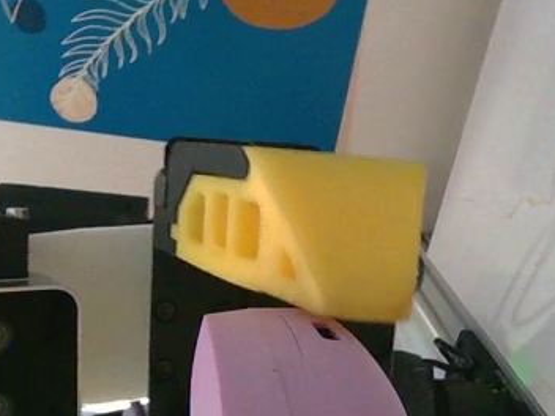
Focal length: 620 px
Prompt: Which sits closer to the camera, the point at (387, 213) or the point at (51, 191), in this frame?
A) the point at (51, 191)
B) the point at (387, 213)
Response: B)

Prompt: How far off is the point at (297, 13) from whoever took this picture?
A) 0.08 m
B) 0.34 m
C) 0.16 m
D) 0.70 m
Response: D)

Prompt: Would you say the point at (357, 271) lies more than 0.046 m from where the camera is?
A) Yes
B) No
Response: A)

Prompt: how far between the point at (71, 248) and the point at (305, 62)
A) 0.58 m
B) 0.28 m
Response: A)

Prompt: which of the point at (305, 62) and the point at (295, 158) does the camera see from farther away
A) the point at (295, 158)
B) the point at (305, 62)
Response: B)

